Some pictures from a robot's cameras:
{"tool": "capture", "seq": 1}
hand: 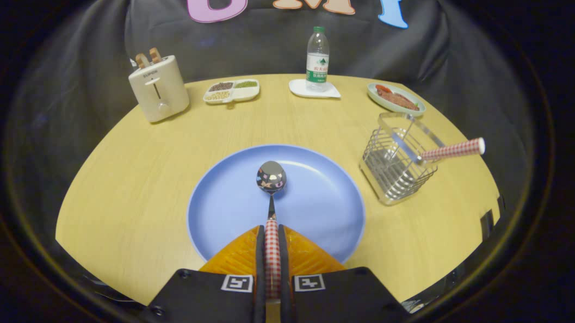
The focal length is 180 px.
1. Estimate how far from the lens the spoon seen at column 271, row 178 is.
0.209 metres
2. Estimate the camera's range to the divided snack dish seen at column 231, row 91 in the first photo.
0.455 metres
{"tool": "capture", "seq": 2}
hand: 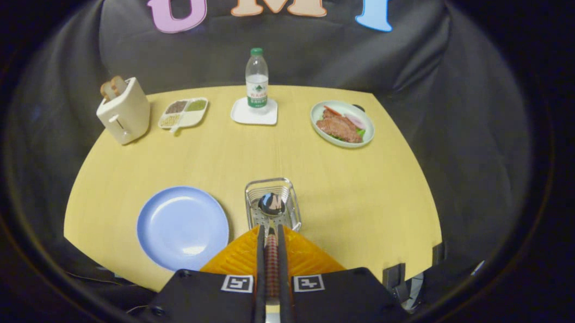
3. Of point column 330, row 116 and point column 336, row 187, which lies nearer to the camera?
Point column 336, row 187
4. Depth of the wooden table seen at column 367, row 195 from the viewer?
0.381 metres
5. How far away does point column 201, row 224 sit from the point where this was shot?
0.299 metres
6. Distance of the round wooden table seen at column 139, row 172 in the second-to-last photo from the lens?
0.251 metres
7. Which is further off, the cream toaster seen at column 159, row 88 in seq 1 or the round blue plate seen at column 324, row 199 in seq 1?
The cream toaster
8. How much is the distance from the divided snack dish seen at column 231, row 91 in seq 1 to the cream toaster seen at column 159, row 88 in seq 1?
0.209 metres
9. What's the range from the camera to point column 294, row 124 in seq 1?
0.368 metres
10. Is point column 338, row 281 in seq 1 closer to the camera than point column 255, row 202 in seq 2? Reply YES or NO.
YES
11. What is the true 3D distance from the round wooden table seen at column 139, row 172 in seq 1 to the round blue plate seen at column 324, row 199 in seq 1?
0.330 metres
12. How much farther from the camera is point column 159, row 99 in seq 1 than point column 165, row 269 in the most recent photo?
0.107 metres
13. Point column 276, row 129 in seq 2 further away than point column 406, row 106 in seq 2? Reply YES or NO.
NO
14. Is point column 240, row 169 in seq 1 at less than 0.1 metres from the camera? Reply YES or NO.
NO
